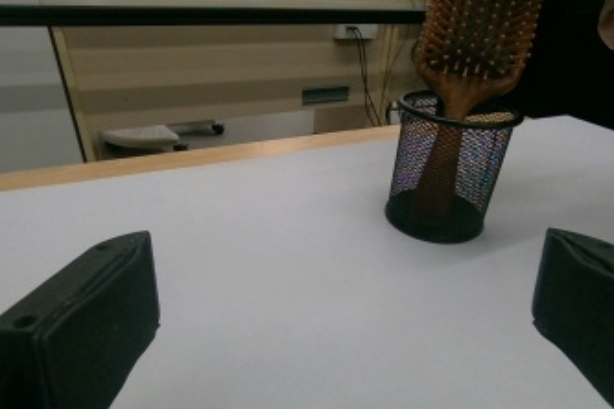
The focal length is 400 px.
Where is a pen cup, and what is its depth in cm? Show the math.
Location: (439, 194)
Opposite edges: (396, 160), (496, 178)
Apparent span = √((496 − 396)² + (178 − 160)²) = 102 px
Actual span ≈ 7.4 cm
Depth = focal length × actual span / apparent span = 400 × 7.4 / 102 = 29.0 cm
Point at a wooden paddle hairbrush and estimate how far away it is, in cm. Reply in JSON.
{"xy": [476, 32], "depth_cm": 29.9}
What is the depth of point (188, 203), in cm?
35.1
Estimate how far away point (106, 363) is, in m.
0.072
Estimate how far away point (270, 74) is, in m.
1.482
